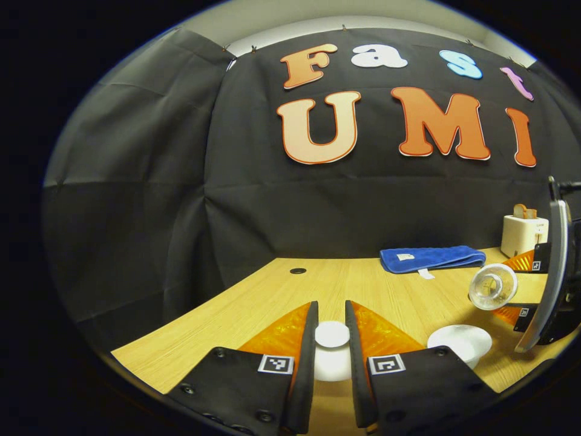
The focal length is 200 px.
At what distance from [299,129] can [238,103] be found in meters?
0.312

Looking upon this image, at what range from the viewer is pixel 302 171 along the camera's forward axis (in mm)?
664

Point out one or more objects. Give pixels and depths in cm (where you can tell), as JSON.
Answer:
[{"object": "open white teacup", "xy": [460, 341]}, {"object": "bottle", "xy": [492, 286]}, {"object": "folded blue cloth", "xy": [431, 258], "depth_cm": 47.1}, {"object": "wooden table", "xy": [365, 284], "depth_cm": 44.4}, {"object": "white teacup lid", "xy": [331, 335], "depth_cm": 9.5}, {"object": "small white toaster-like box", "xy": [524, 234]}]

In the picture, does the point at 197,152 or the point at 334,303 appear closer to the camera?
the point at 334,303

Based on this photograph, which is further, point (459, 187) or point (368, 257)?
point (368, 257)

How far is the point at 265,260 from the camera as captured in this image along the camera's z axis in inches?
30.46

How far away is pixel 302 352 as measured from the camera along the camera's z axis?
0.077 meters

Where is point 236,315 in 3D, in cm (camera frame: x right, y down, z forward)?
(-11.8, 21.9, 33.6)

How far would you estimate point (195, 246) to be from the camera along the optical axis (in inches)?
25.66

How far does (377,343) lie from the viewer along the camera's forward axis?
78 millimetres

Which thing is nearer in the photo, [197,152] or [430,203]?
[430,203]

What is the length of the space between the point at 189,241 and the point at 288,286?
0.403 meters

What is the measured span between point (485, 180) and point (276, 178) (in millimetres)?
755

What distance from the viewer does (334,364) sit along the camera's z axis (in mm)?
74

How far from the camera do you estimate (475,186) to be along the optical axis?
408 millimetres

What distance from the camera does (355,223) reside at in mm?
636

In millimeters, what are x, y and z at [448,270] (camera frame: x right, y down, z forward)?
(452, 178, 408)

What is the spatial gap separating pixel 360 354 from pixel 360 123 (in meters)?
0.694
